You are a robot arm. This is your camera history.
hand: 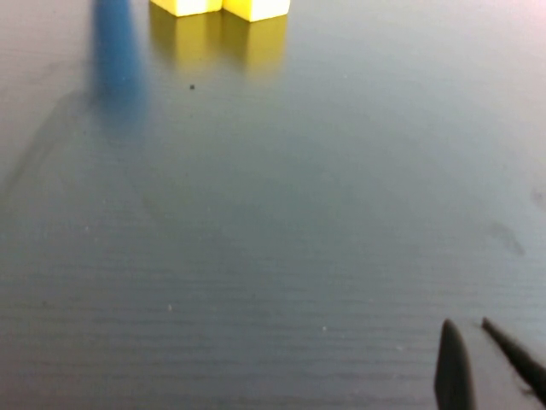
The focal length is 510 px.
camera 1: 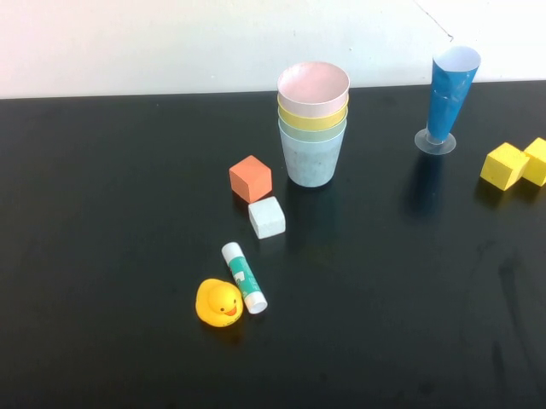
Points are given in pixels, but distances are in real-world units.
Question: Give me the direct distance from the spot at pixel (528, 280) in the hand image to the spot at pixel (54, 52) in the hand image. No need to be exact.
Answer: Estimated: 23 centimetres.

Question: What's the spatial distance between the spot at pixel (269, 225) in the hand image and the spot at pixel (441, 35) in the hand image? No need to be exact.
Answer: Straight line: 24 centimetres.

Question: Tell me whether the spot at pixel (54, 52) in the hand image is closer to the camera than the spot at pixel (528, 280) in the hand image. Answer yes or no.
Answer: No

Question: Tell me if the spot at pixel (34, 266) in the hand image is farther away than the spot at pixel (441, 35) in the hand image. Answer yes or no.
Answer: No

